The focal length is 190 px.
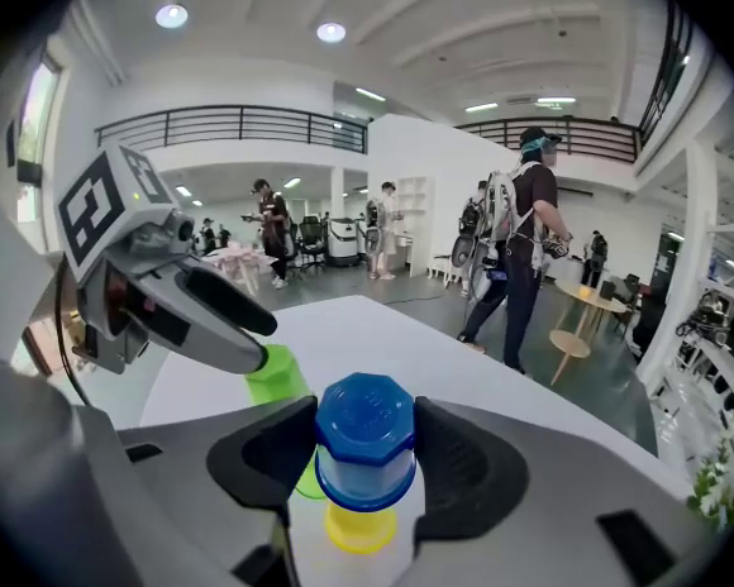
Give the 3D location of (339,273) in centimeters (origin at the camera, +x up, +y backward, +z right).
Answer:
(47.3, -457.8, -65.1)

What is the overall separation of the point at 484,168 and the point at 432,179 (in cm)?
117.1

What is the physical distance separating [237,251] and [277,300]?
41.55 inches

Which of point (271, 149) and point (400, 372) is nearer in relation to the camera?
point (400, 372)

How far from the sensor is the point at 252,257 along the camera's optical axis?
257.7 centimetres

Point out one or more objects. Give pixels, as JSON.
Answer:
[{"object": "yellow cup", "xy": [362, 529]}, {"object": "upside-down blue cup", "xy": [365, 443]}]

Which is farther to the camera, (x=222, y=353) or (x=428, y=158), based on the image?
(x=428, y=158)

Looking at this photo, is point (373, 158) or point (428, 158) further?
point (373, 158)

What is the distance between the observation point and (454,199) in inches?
144.69

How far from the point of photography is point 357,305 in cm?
65.0

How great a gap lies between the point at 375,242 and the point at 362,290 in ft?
3.821

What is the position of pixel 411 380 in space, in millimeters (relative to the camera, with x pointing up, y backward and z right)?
(-165, -341, 86)

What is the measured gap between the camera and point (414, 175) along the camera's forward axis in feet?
13.806

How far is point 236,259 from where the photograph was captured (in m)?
2.409

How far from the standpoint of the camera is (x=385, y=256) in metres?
4.250

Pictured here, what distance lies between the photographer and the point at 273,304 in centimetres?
300.8

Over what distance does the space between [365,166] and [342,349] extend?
639.1 cm

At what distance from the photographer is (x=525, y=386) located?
0.291 metres
